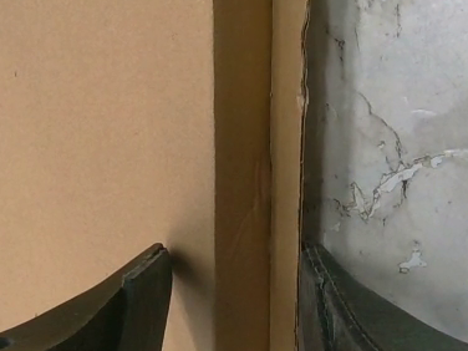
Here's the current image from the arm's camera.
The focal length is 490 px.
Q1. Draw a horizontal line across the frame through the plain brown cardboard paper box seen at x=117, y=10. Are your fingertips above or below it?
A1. Below.

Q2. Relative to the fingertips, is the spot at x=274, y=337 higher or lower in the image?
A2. Lower.

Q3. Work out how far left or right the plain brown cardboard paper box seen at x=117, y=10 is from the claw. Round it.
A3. Left 3 cm.

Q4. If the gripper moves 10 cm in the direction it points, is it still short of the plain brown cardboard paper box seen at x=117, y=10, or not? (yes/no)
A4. No.

